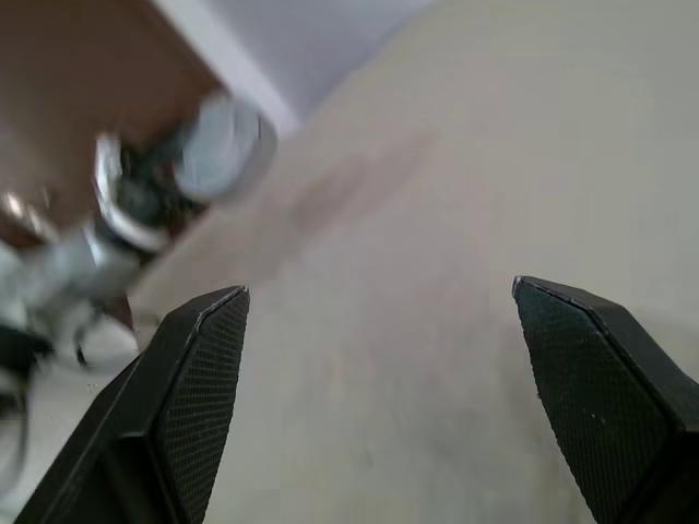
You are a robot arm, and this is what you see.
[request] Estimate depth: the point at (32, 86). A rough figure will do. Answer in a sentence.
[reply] The point at (32, 86) appears at a camera distance of 95 cm.
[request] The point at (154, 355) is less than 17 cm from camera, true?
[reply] yes
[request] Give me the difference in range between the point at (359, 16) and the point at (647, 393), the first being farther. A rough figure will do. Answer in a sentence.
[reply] Taking the point at (647, 393) as the reference, the point at (359, 16) is farther away by 85 cm.
